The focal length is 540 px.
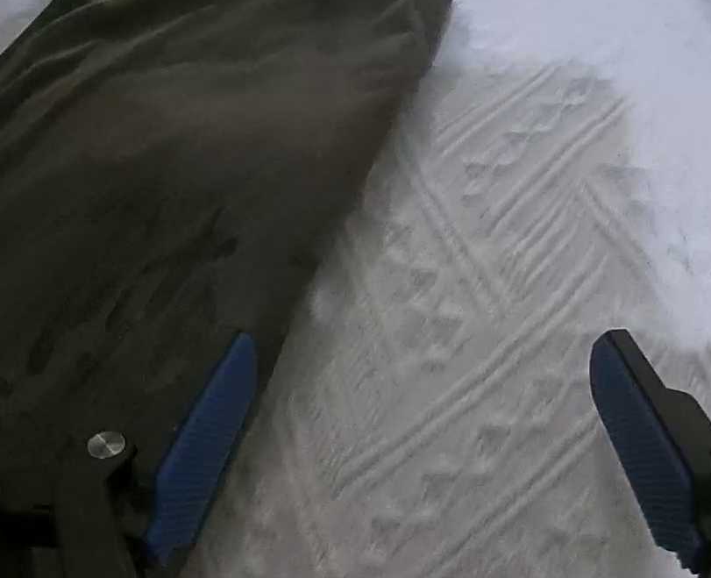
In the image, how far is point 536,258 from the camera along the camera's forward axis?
143mm

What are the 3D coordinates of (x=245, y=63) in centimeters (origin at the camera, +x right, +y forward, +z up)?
(-4.5, 19.4, 8.6)

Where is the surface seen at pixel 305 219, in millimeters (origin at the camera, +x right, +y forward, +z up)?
(-14, 150, 19)

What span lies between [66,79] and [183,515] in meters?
0.233

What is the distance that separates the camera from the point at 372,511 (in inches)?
4.97

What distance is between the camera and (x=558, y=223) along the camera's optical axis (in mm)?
146

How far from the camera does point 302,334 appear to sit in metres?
0.153

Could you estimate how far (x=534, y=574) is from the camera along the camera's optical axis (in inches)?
4.27

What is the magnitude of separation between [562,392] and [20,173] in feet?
0.752

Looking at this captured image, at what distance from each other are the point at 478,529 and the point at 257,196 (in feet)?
0.359

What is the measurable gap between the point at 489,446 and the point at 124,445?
3.31 inches

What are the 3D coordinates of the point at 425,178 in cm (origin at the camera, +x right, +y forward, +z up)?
(2.2, 16.6, 3.5)

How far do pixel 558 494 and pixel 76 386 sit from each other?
0.139 meters

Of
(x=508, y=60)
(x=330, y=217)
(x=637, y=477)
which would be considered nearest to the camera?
(x=637, y=477)

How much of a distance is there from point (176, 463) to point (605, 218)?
127 mm

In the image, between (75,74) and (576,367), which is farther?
(75,74)

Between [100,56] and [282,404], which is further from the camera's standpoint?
[100,56]

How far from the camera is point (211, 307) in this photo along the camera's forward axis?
0.481ft

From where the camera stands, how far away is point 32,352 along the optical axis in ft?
0.530

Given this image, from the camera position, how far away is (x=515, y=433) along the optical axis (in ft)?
0.410

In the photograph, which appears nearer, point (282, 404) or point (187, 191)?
point (282, 404)

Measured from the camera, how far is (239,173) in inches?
6.43

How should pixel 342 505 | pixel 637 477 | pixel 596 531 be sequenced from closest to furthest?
pixel 637 477
pixel 596 531
pixel 342 505
